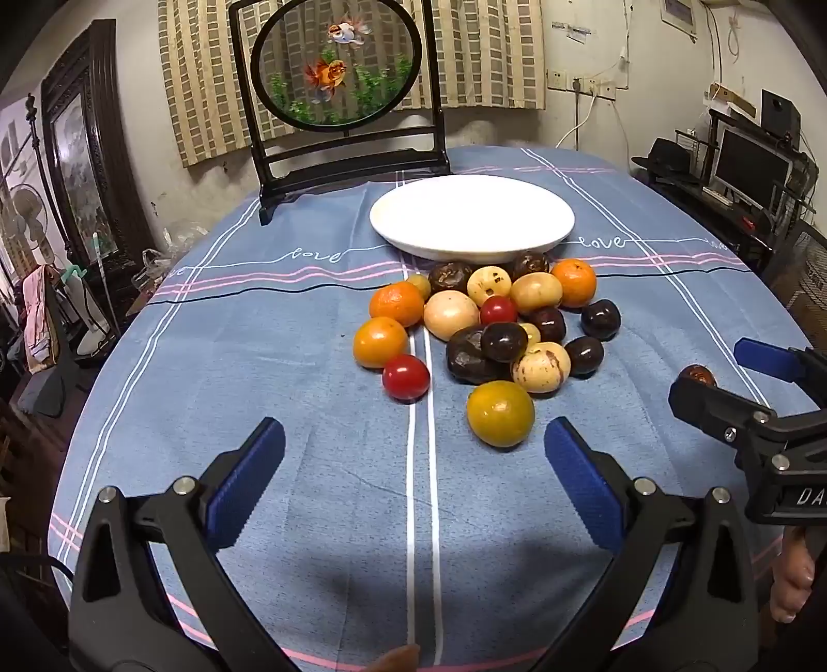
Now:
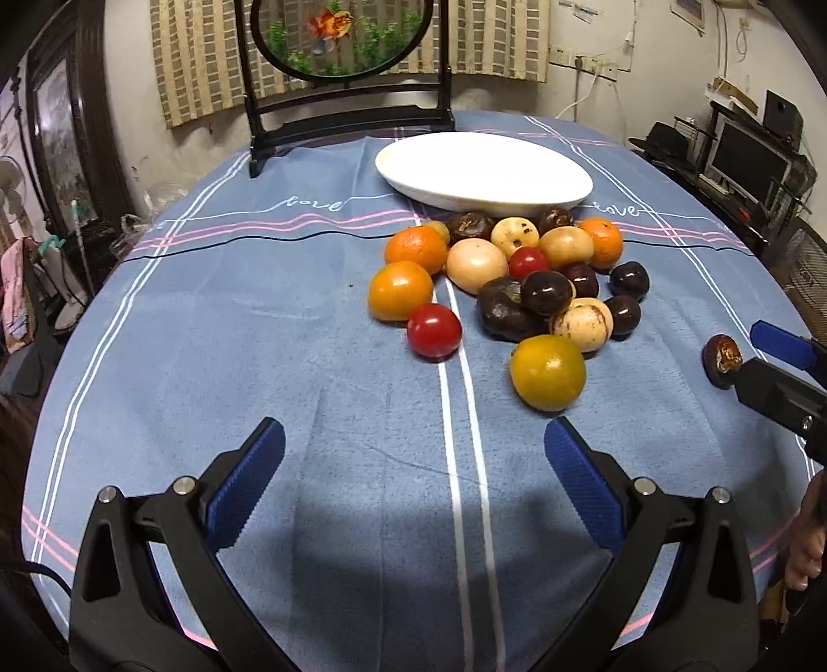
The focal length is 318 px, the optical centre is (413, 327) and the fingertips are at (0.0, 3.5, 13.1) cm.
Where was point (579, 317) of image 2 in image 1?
[533, 362]
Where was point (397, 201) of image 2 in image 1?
[388, 252]
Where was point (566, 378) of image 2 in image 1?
[510, 420]
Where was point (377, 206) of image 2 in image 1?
[371, 258]
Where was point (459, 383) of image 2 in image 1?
[423, 422]
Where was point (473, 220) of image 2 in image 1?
[452, 271]
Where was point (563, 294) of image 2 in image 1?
[515, 343]
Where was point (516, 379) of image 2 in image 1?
[471, 419]
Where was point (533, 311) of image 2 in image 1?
[491, 359]
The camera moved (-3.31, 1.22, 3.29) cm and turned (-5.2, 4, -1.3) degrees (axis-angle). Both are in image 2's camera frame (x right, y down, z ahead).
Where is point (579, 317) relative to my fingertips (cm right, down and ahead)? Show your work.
In image 1: (533, 362)
Lens distortion: too large to triangulate
Depth by eye: about 16.6 cm
Right of the camera: about 9.6 cm
Down from the camera: about -0.6 cm
From the fingertips = (right, down, depth) - fingertips = (9.6, -0.6, 16.6) - (0.0, 3.5, 13.1) = (9.6, -4.1, 3.5) cm
Would the fingertips close on that exact spot? no
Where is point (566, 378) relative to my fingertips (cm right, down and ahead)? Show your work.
In image 1: (510, 420)
Lens distortion: too large to triangulate
Depth by eye: about 14.1 cm
Right of the camera: about 7.4 cm
Down from the camera: about 2.5 cm
From the fingertips = (right, down, depth) - fingertips = (7.4, 2.5, 14.1) - (0.0, 3.5, 13.1) = (7.4, -1.0, 1.0) cm
Would the fingertips close on that exact spot? no
